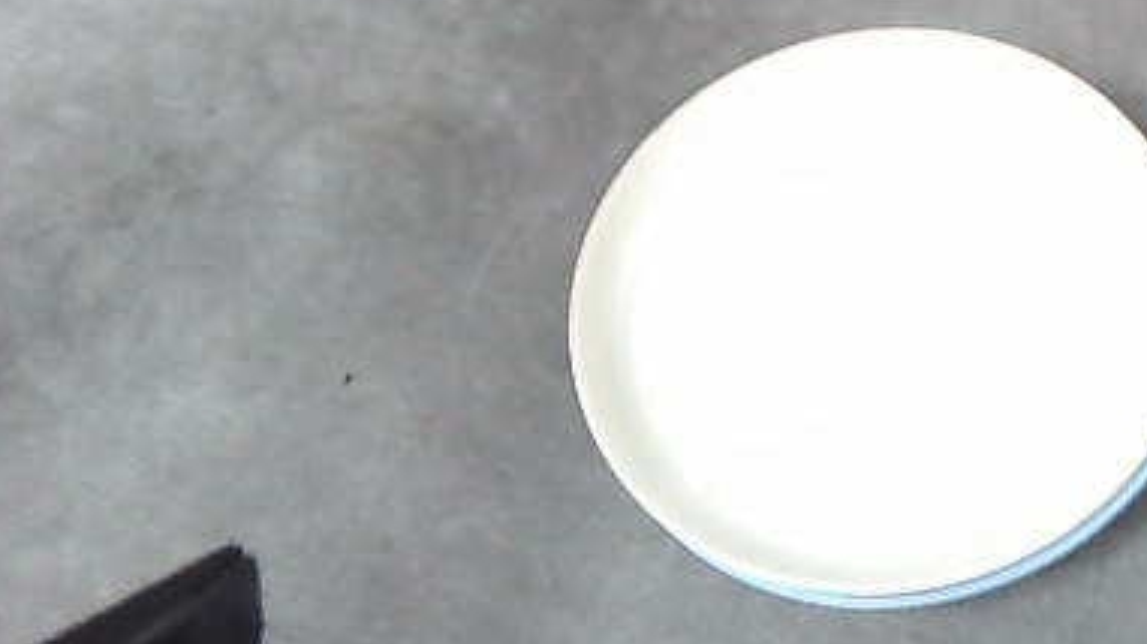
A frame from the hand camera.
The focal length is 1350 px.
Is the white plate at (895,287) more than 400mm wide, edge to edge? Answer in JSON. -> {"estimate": false}
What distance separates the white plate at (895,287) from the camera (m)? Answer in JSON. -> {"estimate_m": 0.47}
